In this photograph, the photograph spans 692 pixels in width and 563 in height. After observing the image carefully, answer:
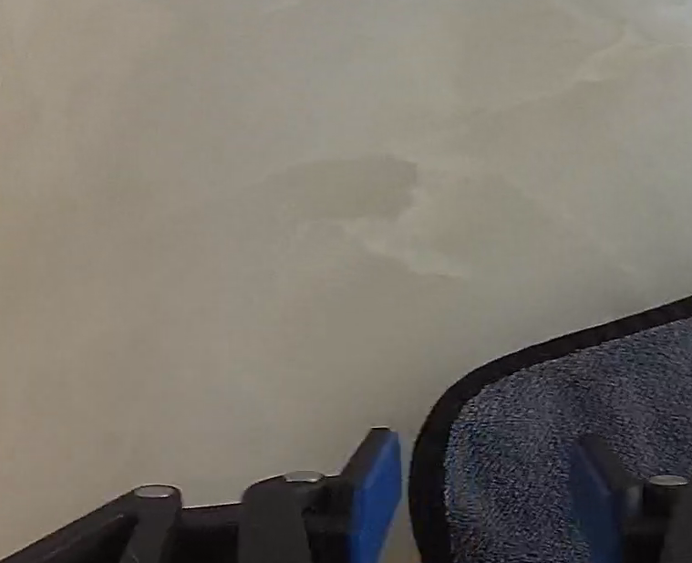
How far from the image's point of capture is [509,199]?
240 mm

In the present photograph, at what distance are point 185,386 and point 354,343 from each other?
0.174 ft

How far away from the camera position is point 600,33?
30.8 centimetres

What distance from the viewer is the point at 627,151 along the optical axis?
0.255m

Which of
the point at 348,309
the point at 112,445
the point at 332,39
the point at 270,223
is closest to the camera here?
the point at 112,445

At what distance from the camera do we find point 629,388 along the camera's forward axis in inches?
7.27

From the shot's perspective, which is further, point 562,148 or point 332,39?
point 332,39

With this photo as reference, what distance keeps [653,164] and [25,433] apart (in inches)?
9.75

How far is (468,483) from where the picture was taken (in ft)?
0.563

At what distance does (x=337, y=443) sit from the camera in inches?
7.40

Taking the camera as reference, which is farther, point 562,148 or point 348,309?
point 562,148

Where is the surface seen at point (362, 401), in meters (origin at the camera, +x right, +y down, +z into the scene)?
(0.004, 0.034, 0.195)

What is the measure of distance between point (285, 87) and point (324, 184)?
6.2cm

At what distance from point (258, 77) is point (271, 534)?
23.7 cm

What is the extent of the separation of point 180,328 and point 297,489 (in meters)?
0.120

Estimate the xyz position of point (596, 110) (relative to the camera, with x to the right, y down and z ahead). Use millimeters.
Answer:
(105, -74, 271)

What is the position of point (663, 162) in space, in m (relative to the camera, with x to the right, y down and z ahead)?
(0.126, -0.049, 0.251)

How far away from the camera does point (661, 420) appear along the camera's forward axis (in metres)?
0.177

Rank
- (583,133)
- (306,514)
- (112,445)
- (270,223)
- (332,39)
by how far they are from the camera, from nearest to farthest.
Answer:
(306,514)
(112,445)
(270,223)
(583,133)
(332,39)

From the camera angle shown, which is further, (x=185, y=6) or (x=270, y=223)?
(x=185, y=6)

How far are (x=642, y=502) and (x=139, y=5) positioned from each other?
0.340 meters

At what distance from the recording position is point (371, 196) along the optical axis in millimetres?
244

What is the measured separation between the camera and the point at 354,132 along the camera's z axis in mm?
264
